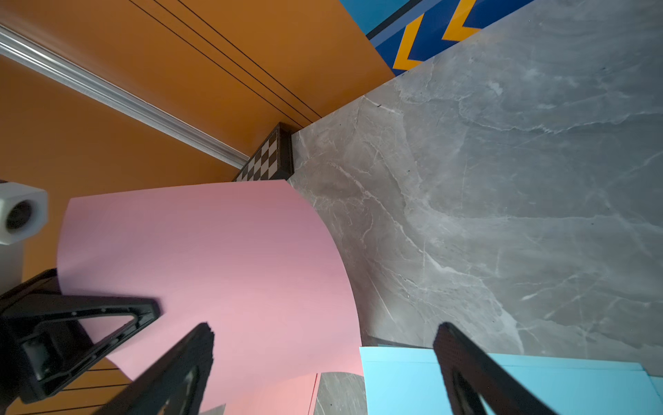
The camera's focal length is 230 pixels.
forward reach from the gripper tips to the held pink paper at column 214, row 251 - 10 cm
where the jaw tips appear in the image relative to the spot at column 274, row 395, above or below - above
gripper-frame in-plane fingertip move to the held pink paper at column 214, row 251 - left by 10 cm, down by 4 cm
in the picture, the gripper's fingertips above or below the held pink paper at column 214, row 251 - below
